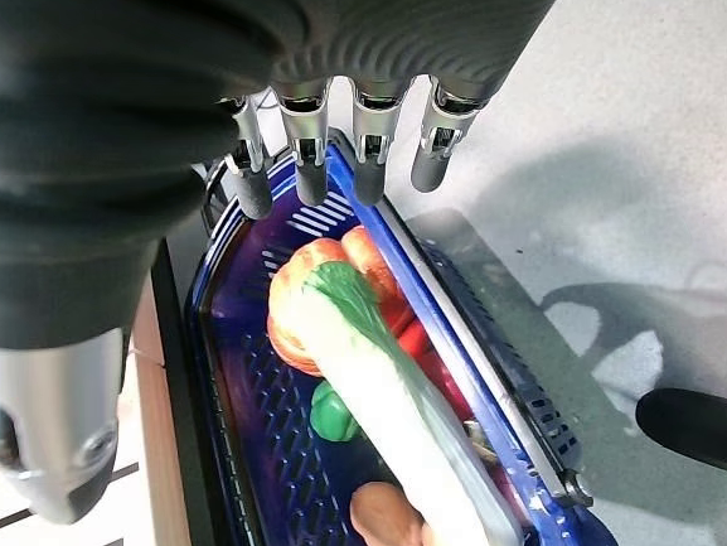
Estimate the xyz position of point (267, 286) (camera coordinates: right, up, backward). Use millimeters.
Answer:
(-139, -21, -577)

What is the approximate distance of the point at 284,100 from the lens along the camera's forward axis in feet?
0.40

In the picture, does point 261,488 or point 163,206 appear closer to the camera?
point 163,206

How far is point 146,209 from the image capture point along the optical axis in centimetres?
5.4

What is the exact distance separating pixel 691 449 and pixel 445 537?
1.092ft

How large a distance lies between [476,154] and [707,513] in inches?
23.15

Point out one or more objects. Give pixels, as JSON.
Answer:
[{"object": "basket", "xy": [209, 339]}]

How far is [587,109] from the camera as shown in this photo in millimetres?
654

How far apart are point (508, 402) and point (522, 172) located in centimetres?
50.6

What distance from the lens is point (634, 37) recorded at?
64.7 centimetres

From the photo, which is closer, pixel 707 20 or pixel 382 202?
pixel 382 202

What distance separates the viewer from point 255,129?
13.4 centimetres

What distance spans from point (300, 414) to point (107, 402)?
490 millimetres

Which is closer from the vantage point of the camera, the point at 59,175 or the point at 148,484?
the point at 59,175

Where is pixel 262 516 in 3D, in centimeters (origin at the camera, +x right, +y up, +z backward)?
(-10.5, -25.3, -40.2)

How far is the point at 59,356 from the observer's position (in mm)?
54

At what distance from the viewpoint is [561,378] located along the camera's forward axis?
0.58 meters

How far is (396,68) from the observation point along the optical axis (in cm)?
8.8
